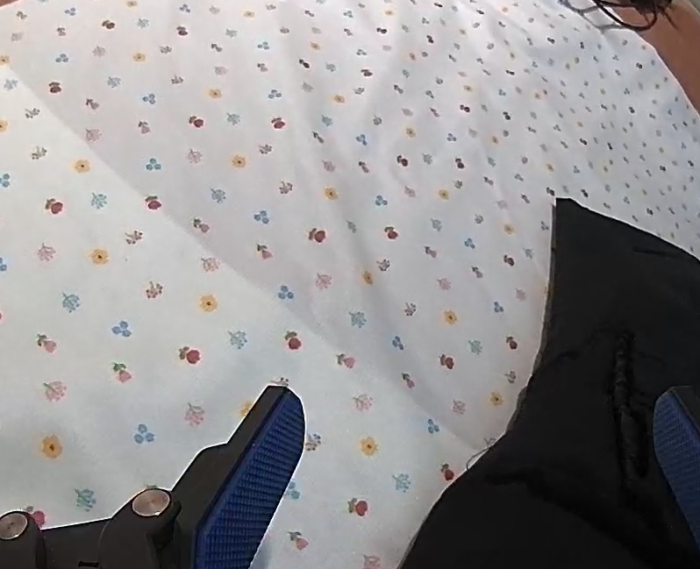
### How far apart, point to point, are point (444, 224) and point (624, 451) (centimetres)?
16.0

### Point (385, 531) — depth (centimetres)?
19.3

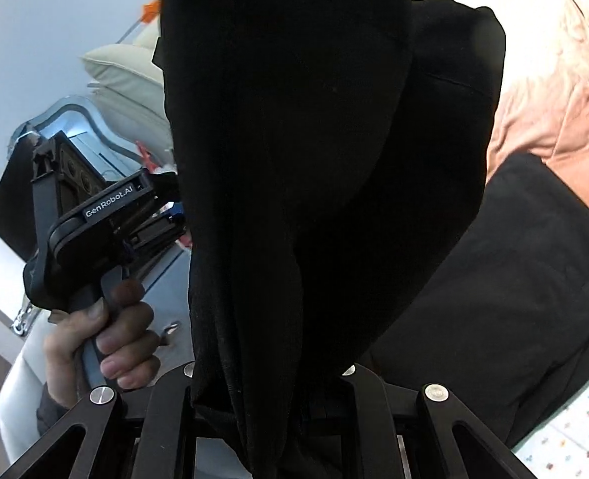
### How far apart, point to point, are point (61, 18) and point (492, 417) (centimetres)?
120.4

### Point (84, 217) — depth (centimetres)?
16.4

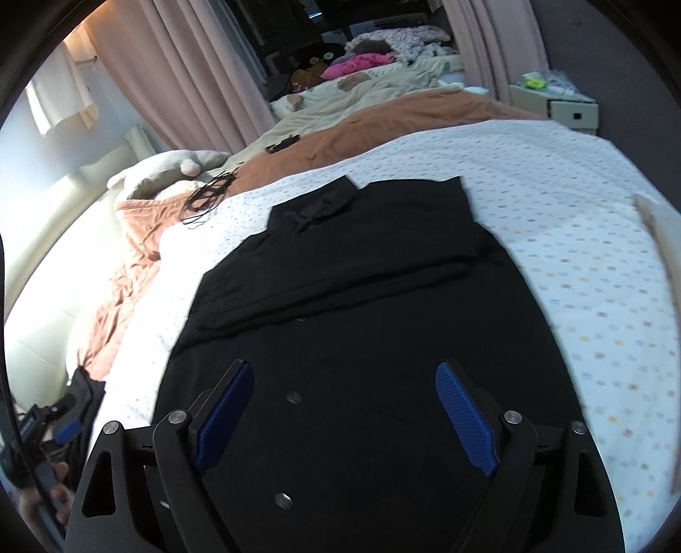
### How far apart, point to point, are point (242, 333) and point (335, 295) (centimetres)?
15.2

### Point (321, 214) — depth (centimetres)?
49.2

